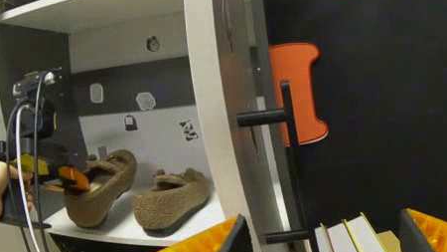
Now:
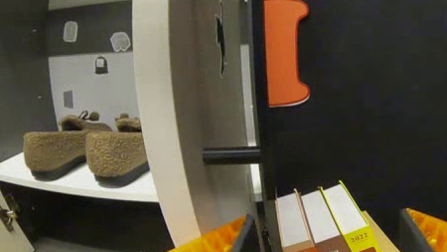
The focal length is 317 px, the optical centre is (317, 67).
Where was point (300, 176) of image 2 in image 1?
[327, 209]
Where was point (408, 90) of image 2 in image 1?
[422, 117]
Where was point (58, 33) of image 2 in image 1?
[84, 95]
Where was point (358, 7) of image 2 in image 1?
[366, 43]
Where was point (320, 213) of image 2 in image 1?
[344, 244]
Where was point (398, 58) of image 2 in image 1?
[410, 88]
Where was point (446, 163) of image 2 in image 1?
out of view
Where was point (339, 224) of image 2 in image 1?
out of view
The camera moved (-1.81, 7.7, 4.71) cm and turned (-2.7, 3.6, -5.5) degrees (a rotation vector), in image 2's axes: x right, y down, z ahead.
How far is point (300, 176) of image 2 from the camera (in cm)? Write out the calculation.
In image 1: (327, 209)
Lens distortion: too large to triangulate
Depth by eye: about 78.2 cm
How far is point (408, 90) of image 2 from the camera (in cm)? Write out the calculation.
In image 1: (422, 117)
Lens distortion: too large to triangulate
Depth by eye: about 84.0 cm
